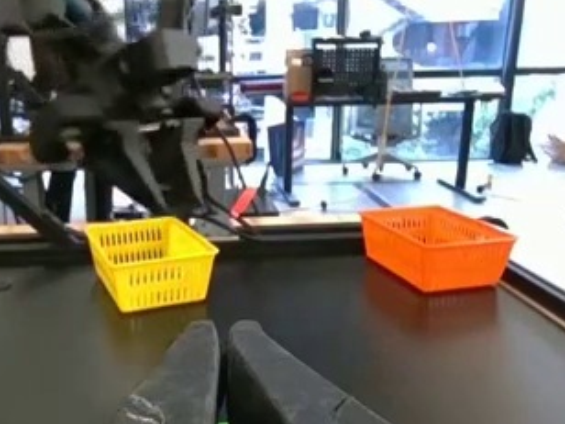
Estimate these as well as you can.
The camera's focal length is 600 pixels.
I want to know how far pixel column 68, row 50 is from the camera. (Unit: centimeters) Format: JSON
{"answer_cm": 48.2}

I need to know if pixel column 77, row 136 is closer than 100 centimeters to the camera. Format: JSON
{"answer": true}

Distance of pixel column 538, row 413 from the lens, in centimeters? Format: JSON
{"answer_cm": 43.5}

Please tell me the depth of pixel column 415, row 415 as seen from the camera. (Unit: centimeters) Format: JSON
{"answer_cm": 42.3}

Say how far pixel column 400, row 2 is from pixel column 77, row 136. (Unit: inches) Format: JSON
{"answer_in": 147.0}

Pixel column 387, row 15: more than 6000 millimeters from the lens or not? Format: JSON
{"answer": false}

